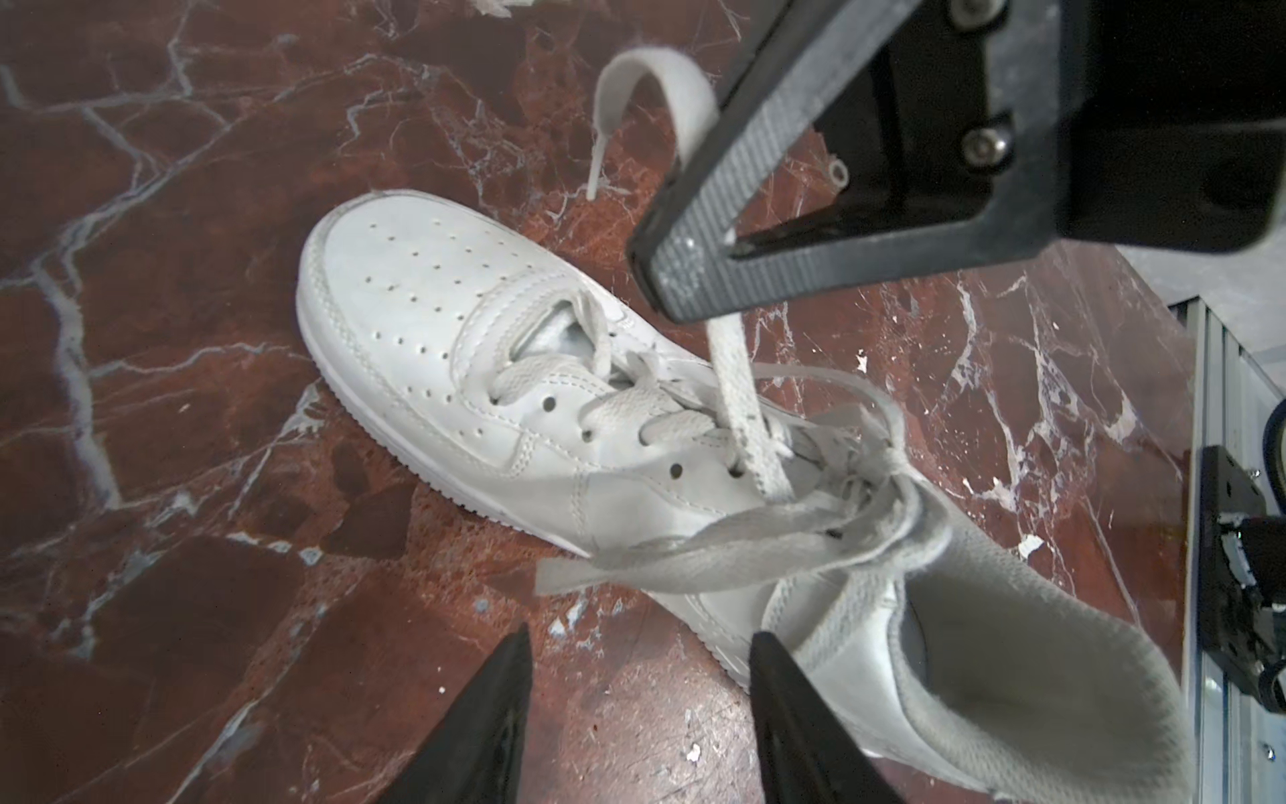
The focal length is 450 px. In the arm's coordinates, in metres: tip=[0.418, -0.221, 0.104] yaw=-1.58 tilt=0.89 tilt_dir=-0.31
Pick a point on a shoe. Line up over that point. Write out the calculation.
Shoe: at (810, 534)
Going straight down, the gripper lands at: (554, 629)
Error right in the picture ≈ 0.040 m
Error up in the picture ≈ 0.024 m
Picture right, in the arm's axes = (cos(yaw), sin(yaw)) = (cos(-1.58), sin(-1.58)) = (-0.009, -1.000)
Picture up, in the arm's axes = (-sin(yaw), cos(yaw)) = (1.000, -0.009)
Move = error right × picture right + error up × picture up = 0.040 × (-0.009, -1.000) + 0.024 × (1.000, -0.009) = (0.024, -0.040) m
New position = tip + move = (0.418, -0.221) + (0.024, -0.040) = (0.442, -0.261) m
Distance to move = √(0.024² + (-0.040)²) = 0.047 m
Lined up before the move (within 0.02 m)? 0.047 ≥ 0.02, so no
